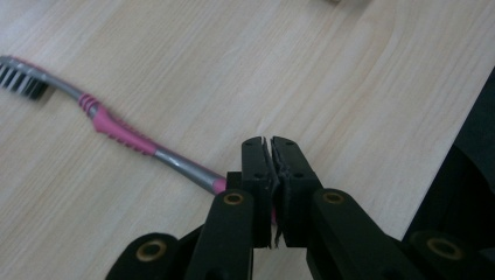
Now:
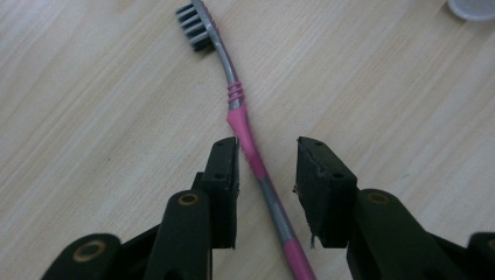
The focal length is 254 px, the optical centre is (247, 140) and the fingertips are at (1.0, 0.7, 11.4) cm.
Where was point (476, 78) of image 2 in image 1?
[354, 53]
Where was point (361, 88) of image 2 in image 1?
[243, 73]
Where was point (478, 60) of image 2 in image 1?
[354, 36]
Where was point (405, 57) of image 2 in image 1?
[284, 40]
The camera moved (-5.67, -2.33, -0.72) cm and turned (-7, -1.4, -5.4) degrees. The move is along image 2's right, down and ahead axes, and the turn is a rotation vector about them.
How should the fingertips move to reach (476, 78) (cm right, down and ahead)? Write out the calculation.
Same point in image 1: (354, 53)
Lens distortion: small
With the camera's turn undone = (354, 53) rotated by (7, 1.4, 5.4) degrees = (377, 27)
Shift in x = 377 − 476 = -99 px
Pixels from centre = 377 − 247 = 130 px
Depth = (focal length × move right − pixels from centre × move ahead) ÷ shift = (254 × (-5.67) − 130 × (-0.72)) ÷ (-99) = (-1440.18 − (-93.6)) ÷ (-99) = -1346.58 ÷ (-99) = 13.6 cm
Right of the camera = (x − centre x) × depth ÷ focal length = (476 − 247) × 13.6 ÷ 254 = 12.3 cm
Down from the camera = (y − centre y) × depth ÷ focal length = (78 − 140) × 13.6 ÷ 254 = -3.3 cm
From the fingertips = (right, down, depth) − fingertips = (12.3, -3.3, 13.6) − (1.0, 0.7, 11.4) = (11.3, -4.0, 2.2) cm
Would the fingertips close on that exact spot? no
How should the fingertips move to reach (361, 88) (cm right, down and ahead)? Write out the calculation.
Same point in image 1: (243, 73)
Lens distortion: small
With the camera's turn undone = (243, 73) rotated by (7, 1.4, 5.4) degrees = (257, 39)
Shift in x = 257 − 361 = -104 px
Pixels from centre = 257 − 247 = 10 px
Depth = (focal length × move right − pixels from centre × move ahead) ÷ shift = (254 × (-5.67) − 10 × (-0.72)) ÷ (-104) = (-1440.18 − (-7.2)) ÷ (-104) = -1432.98 ÷ (-104) = 13.8 cm
Right of the camera = (x − centre x) × depth ÷ focal length = (361 − 247) × 13.8 ÷ 254 = 6.2 cm
Down from the camera = (y − centre y) × depth ÷ focal length = (88 − 140) × 13.8 ÷ 254 = -2.8 cm
From the fingertips = (right, down, depth) − fingertips = (6.2, -2.8, 13.8) − (1.0, 0.7, 11.4) = (5.2, -3.5, 2.4) cm
Would the fingertips close on that exact spot? no
